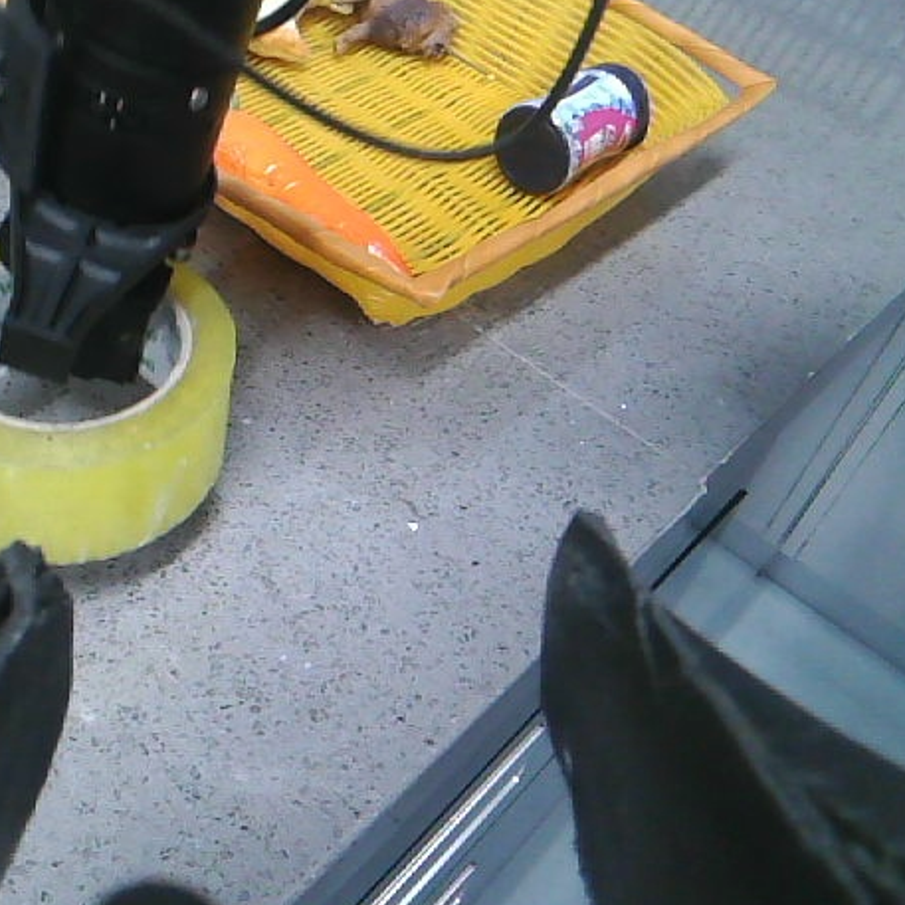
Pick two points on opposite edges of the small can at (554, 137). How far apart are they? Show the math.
Actual size ≈ 8.7 cm
Edge pixels: (502, 165), (645, 89)
Size in pixels = √((645 - 502)² + (165 - 89)²) = 162 px
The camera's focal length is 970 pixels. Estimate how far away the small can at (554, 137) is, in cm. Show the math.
Distance from the camera = focal length × actual size / size in pixels = 970 × 8.7 / 162 = 52.1 cm
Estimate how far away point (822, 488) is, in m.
1.023
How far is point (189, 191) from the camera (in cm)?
30.0
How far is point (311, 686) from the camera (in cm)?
32.5
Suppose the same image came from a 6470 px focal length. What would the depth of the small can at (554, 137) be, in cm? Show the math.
Distance from the camera = focal length × actual size / size in pixels = 6470 × 8.7 / 162 = 347.5 cm
